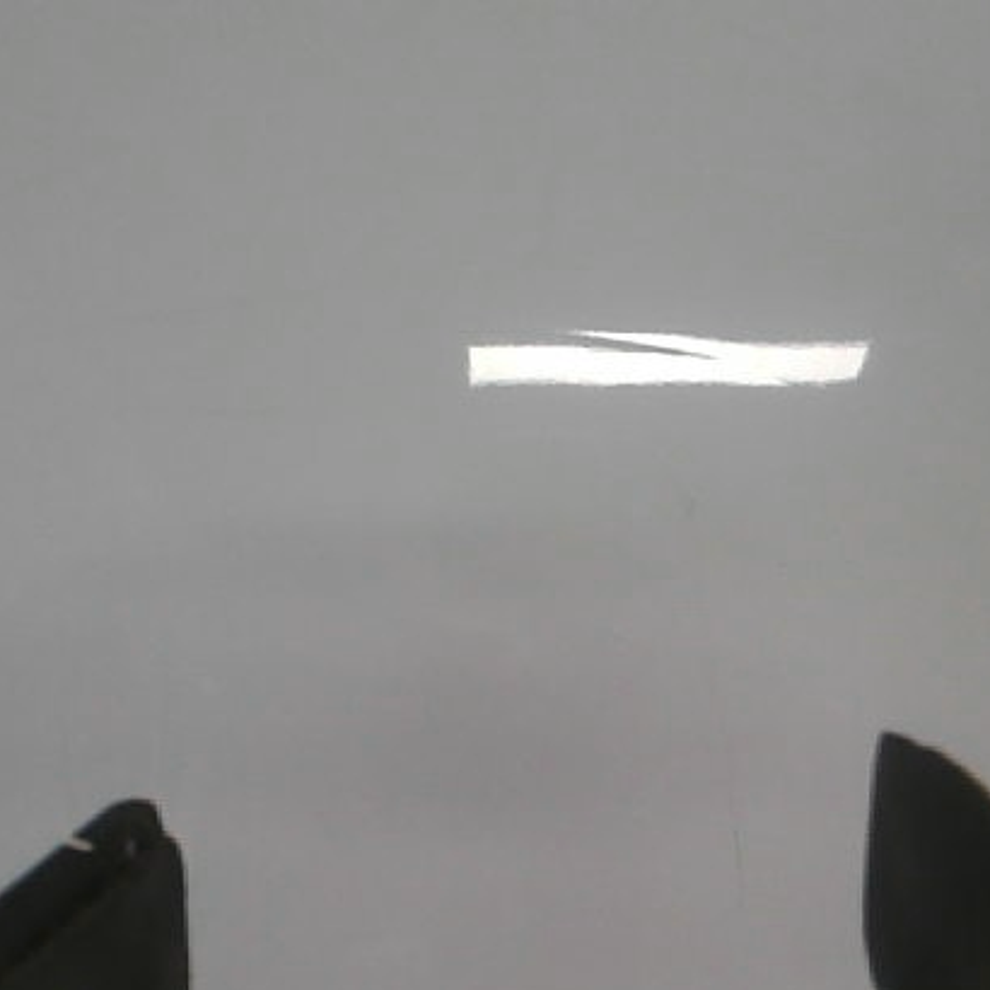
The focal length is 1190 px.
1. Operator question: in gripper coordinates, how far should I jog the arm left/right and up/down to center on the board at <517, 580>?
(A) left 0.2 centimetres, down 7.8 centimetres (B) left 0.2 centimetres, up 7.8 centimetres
A
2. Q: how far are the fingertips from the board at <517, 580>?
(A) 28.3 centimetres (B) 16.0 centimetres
A
